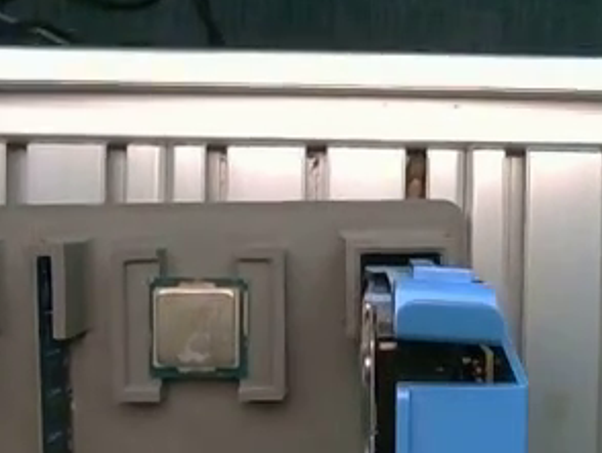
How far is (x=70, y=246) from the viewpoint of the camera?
12.09 inches

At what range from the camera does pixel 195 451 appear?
0.323m

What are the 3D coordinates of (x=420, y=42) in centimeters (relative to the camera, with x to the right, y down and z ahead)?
(17.3, -26.5, 115.8)

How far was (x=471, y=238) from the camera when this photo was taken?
32.2 cm

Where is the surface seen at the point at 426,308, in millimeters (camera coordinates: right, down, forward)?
(20, 13, 124)

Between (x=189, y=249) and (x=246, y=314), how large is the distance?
34 millimetres

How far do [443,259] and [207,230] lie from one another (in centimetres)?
9.2

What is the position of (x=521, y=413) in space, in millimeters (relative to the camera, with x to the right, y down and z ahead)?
(32, 27, 114)

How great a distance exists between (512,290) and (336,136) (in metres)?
0.094

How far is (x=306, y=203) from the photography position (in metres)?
0.321

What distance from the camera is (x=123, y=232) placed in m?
0.322

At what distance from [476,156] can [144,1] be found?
0.966 meters

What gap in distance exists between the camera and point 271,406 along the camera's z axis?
0.320 metres

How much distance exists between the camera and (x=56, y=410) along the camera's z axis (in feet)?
1.024

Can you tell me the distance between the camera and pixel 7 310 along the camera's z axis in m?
0.327

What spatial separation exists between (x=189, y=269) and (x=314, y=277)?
4.8 centimetres

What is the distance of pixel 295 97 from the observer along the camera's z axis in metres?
0.329

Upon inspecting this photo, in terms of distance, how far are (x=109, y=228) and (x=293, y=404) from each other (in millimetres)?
99
